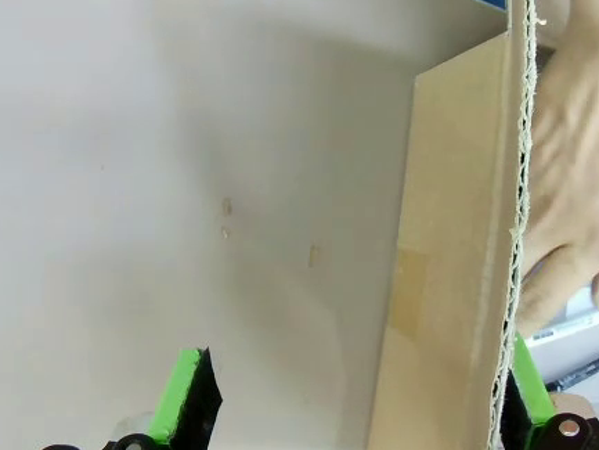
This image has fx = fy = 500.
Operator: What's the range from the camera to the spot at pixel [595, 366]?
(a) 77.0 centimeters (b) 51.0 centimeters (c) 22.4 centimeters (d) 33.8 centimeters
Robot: d
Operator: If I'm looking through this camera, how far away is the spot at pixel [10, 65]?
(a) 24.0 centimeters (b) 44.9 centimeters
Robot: a
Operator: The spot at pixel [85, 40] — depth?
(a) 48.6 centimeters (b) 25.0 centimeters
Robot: b
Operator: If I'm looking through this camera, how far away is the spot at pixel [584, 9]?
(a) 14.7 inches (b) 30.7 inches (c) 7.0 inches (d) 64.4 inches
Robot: c
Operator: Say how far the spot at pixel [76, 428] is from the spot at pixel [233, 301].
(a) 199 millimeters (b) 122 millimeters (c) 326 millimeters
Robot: b
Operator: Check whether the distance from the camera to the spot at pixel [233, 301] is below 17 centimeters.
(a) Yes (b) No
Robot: b
